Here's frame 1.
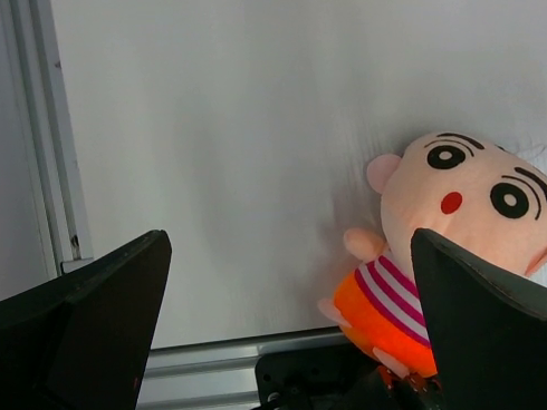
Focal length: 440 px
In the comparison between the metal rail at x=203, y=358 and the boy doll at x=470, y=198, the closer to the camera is the boy doll.
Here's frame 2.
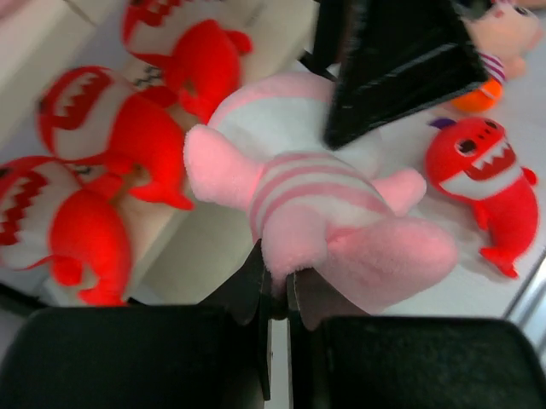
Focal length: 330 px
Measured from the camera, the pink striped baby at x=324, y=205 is 13 cm away.
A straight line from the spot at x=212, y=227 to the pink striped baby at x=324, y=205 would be 48 cm long.
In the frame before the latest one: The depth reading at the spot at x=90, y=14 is 37 cm.
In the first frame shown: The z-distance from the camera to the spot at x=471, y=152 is 27 cm.
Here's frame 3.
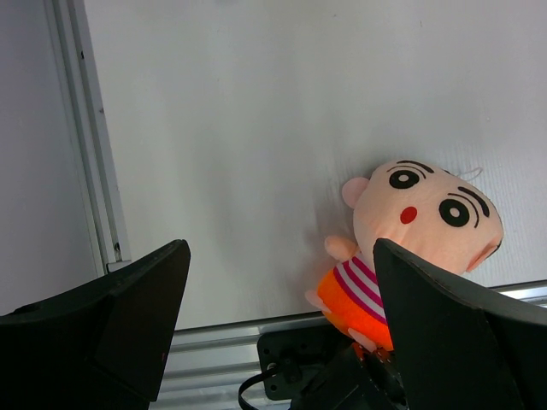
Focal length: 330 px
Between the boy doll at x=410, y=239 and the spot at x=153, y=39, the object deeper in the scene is the spot at x=153, y=39.
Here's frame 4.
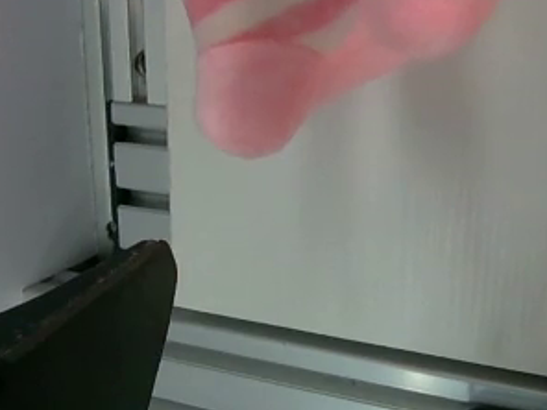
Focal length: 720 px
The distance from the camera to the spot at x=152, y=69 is 32 cm.
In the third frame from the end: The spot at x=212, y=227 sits 59 cm from the camera.
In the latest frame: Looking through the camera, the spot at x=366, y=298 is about 28 cm away.
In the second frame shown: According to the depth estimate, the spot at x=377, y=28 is 13 cm from the camera.
